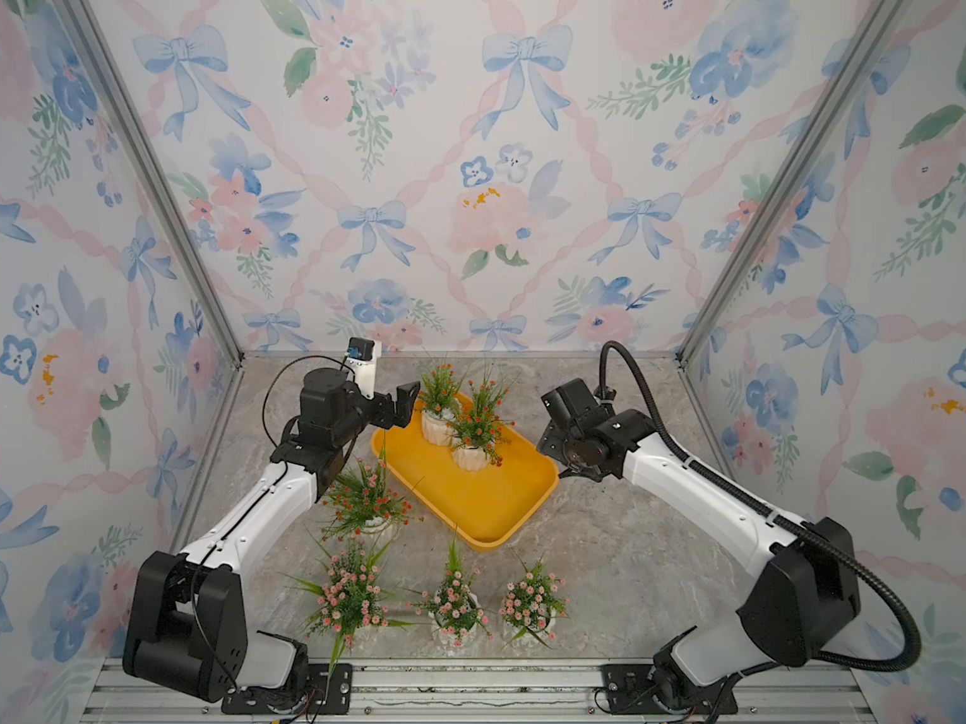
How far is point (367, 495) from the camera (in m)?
0.809
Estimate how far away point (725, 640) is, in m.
0.552
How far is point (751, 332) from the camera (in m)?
1.031
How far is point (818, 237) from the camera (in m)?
0.845
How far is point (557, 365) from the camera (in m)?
1.209
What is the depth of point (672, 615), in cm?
83.5
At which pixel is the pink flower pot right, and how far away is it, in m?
(528, 610), 0.691 m
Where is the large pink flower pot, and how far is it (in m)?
(351, 598), 0.693 m
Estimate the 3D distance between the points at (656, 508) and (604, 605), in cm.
24.3
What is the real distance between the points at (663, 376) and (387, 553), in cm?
80.8
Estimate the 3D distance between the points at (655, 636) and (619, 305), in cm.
73.0
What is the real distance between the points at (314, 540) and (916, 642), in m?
0.700
